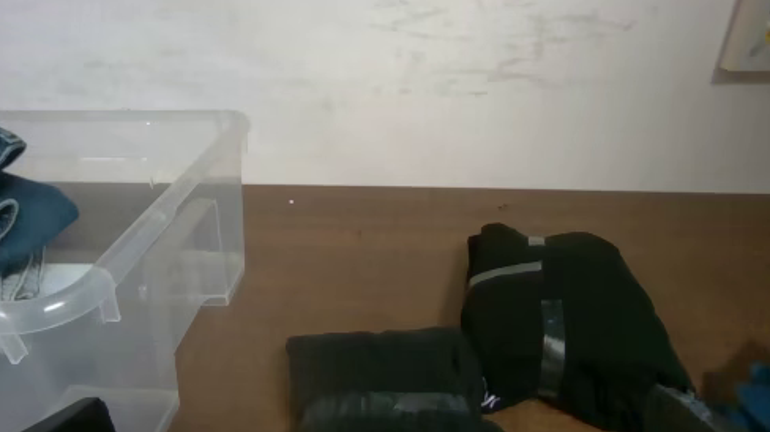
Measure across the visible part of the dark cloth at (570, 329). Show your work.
Physical size ≈ 12.3 cm
Opposite edges: (463, 319), (667, 339)
Size in the image = sqrt((667 - 463)^2 + (339 - 319)^2) = 205 px
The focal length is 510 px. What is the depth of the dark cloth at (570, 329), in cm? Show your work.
Distance = focal length * physical size / size in the image = 510 * 12.3 / 205 = 30.6 cm
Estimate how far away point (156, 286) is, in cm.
28.5
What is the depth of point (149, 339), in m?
0.271
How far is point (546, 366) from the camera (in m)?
0.302
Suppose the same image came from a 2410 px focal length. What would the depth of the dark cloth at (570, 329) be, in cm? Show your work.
Distance = focal length * physical size / size in the image = 2410 * 12.3 / 205 = 144.6 cm
